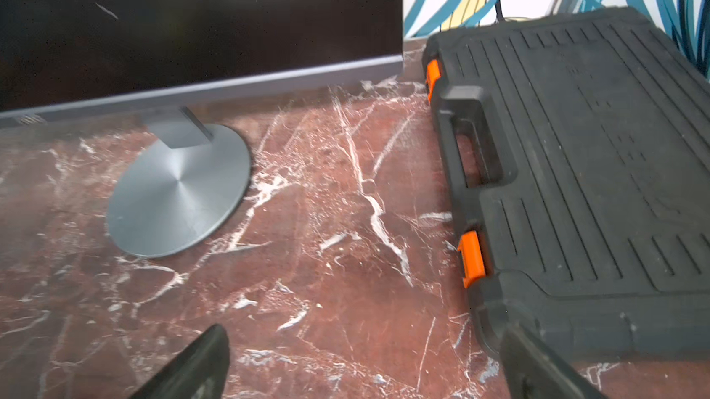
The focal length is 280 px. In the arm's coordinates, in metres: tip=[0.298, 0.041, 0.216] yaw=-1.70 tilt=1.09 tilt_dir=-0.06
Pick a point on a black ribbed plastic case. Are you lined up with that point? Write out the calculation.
Black ribbed plastic case: pixel (600, 156)
Spot straight below the gripper: (393, 374)
Gap right in the picture ≈ 0.202 m
Gap up in the picture ≈ 0.154 m
Picture right, in the arm's axes = (cos(yaw), sin(yaw)) = (cos(-1.70), sin(-1.70)) = (-0.129, -0.992)
Picture up, in the arm's axes = (-sin(yaw), cos(yaw)) = (0.992, -0.129)
Move = gap right × picture right + gap up × picture up = 0.202 × (-0.129, -0.992) + 0.154 × (0.992, -0.129) = (0.127, -0.220) m
Target = tip + move = (0.298, 0.041) + (0.127, -0.220) = (0.425, -0.179) m
Length of the move = √(0.127² + (-0.220)²) = 0.254 m
Lined up (within 0.02 m)? 0.254 ≥ 0.02, so no
